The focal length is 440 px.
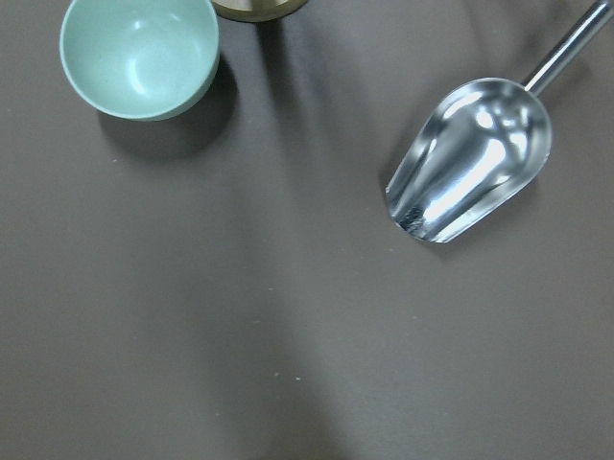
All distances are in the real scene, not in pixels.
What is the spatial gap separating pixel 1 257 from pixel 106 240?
10.2 cm

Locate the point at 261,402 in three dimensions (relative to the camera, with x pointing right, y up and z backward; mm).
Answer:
(-42, -155, -395)

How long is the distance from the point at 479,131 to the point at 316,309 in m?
0.206

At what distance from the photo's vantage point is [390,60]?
407 mm

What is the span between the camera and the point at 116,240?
411 millimetres

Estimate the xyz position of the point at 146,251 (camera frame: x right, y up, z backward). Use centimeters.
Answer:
(-14.9, -2.1, -40.9)

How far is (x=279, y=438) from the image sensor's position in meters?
0.392

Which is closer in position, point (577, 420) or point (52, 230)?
point (577, 420)

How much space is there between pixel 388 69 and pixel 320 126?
0.081 meters

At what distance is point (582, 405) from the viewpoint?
0.381 m

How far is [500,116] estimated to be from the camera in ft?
1.199

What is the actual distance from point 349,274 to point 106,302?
0.225 m

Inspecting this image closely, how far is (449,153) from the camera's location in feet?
1.220

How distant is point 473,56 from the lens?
40.4 cm

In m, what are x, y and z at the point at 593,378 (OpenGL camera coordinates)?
(0.246, -0.129, -0.382)

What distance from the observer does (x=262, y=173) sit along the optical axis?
0.407 metres

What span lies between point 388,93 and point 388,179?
8.0cm

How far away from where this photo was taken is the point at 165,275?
406 millimetres

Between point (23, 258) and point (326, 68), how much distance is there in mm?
334

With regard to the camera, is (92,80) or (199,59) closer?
(92,80)
